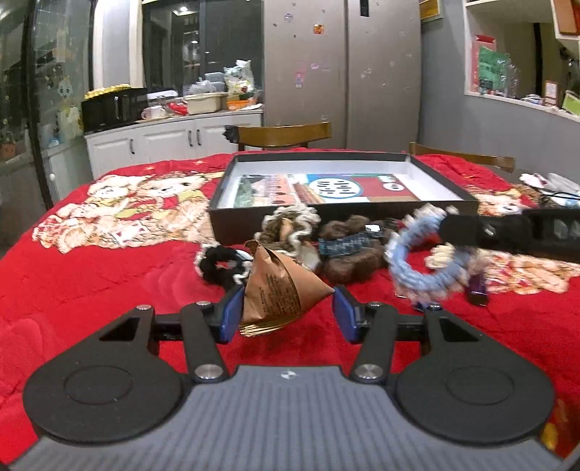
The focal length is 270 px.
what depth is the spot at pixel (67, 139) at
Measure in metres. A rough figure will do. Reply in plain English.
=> Looks like 1.55 m.
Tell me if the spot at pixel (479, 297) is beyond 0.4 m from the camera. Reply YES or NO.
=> NO
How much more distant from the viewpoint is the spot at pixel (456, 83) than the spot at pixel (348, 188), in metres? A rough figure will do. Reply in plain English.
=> 0.72 m farther.
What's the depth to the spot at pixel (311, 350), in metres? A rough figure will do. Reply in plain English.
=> That's 0.16 m.
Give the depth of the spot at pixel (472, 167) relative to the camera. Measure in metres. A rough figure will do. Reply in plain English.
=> Estimated at 0.55 m.
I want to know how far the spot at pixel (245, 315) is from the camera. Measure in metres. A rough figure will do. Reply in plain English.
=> I'd estimate 0.14 m.
